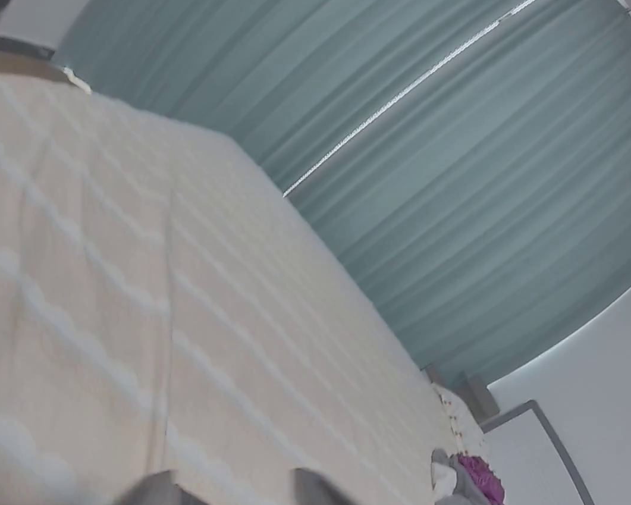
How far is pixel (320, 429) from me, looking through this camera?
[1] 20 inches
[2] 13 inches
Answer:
[2] 13 inches
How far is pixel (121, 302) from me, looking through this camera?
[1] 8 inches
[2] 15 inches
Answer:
[1] 8 inches
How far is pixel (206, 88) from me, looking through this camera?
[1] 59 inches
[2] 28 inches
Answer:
[1] 59 inches
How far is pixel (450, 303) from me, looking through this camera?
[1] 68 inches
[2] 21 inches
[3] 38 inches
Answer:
[1] 68 inches
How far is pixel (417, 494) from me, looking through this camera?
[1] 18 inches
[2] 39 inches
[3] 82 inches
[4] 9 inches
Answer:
[1] 18 inches
